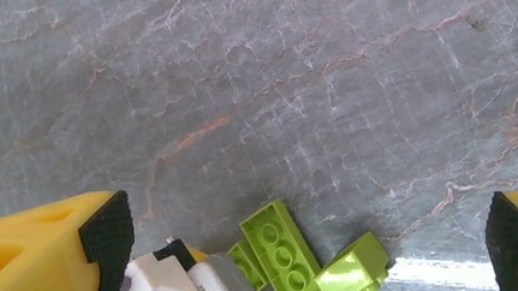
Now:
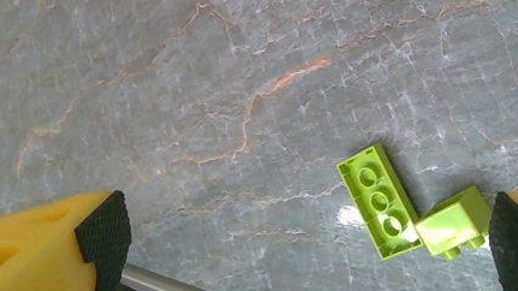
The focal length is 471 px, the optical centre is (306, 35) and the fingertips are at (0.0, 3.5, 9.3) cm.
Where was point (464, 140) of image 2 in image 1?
[357, 187]
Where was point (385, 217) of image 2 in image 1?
[289, 272]
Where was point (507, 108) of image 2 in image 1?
[392, 154]
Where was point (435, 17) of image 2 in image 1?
[322, 71]
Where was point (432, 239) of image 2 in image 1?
out of view
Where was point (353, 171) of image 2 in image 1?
[256, 228]
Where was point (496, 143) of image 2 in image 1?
[386, 188]
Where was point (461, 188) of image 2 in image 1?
[358, 235]
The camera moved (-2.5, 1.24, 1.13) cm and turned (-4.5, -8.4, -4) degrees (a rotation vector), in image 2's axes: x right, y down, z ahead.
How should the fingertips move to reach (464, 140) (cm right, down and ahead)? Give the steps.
Same point in image 1: (357, 187)
Lens distortion: small
Corrected for the turn = (357, 187) rotated by (4.5, 8.4, 4) degrees = (417, 156)
Disparity in x = 417 - 464 = -47 px
Pixels from centre = 417 - 306 = 111 px
Depth = (focal length * move right - pixels from centre * move ahead) / disparity = (471 * (-2.5) - 111 * 1.13) / (-47) = (-1177.5 - 125.43) / (-47) = -1302.93 / (-47) = 27.7 cm
Right of the camera = (x - centre x) * depth / focal length = (464 - 306) * 27.7 / 471 = 9.3 cm
Down from the camera = (y - centre y) * depth / focal length = (140 - 35) * 27.7 / 471 = 6.2 cm
Offset = (right, down, depth) - fingertips = (9.3, 6.2, 27.7) - (0.0, 3.5, 9.3) = (9.3, 2.7, 18.4) cm
Between the fingers? no
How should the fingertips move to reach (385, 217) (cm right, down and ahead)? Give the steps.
Same point in image 1: (289, 272)
Lens distortion: small
Corrected for the turn = (289, 272) rotated by (4.5, 8.4, 4) degrees = (343, 229)
Disparity in x = 343 - 385 = -42 px
Pixels from centre = 343 - 306 = 37 px
Depth = (focal length * move right - pixels from centre * move ahead) / disparity = (471 * (-2.5) - 37 * 1.13) / (-42) = (-1177.5 - 41.81) / (-42) = -1219.31 / (-42) = 29.0 cm
Right of the camera = (x - centre x) * depth / focal length = (385 - 306) * 29.0 / 471 = 4.9 cm
Down from the camera = (y - centre y) * depth / focal length = (217 - 35) * 29.0 / 471 = 11.2 cm
Offset = (right, down, depth) - fingertips = (4.9, 11.2, 29.0) - (0.0, 3.5, 9.3) = (4.9, 7.7, 19.7) cm
Between the fingers? no
